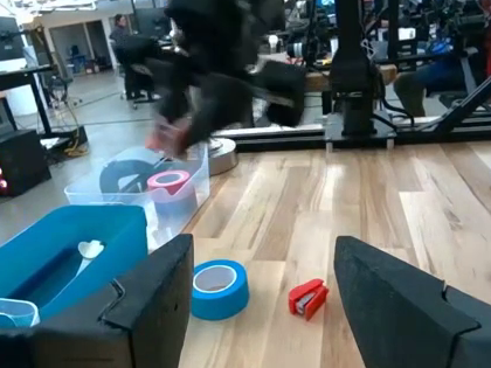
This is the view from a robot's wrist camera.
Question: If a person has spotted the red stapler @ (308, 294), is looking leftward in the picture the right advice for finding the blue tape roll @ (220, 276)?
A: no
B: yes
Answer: B

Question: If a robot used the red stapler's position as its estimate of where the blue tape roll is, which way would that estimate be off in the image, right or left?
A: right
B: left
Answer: A

